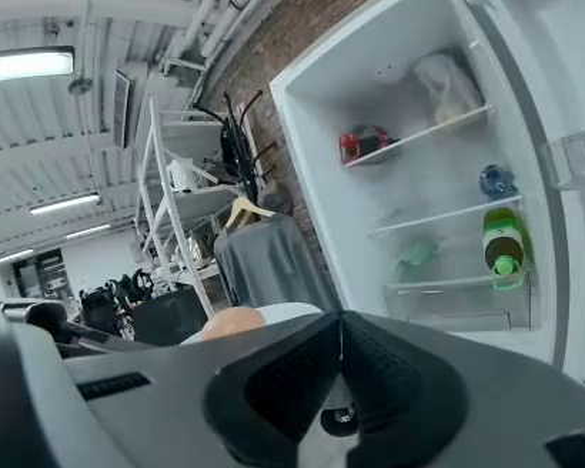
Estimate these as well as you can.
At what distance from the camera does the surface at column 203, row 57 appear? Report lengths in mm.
approx. 1372 mm
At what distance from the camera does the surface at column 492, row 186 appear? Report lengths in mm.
approx. 348 mm
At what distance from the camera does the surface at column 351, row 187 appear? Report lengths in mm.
approx. 582 mm
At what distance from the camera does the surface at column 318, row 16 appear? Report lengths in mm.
approx. 835 mm
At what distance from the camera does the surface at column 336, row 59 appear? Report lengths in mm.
approx. 382 mm
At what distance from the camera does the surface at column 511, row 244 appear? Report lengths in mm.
approx. 301 mm
